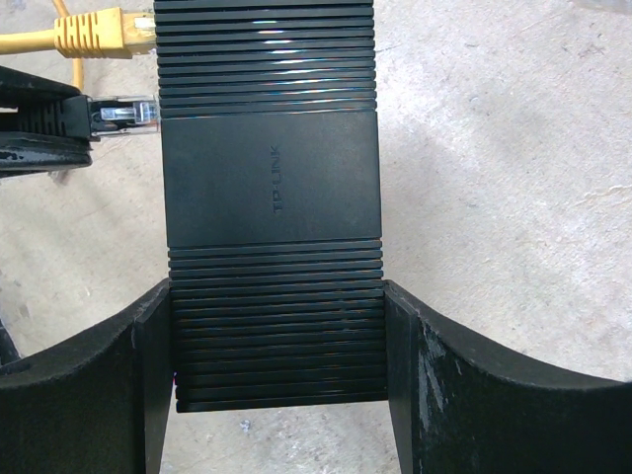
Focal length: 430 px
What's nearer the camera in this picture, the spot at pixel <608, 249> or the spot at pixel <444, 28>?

spot at pixel <608, 249>

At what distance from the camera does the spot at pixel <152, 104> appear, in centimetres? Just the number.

12.9

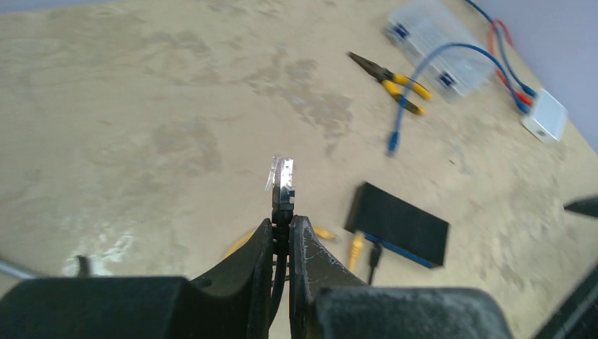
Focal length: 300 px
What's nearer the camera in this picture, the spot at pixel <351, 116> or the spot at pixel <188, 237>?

spot at pixel <188, 237>

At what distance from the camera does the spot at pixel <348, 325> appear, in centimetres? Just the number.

3.5

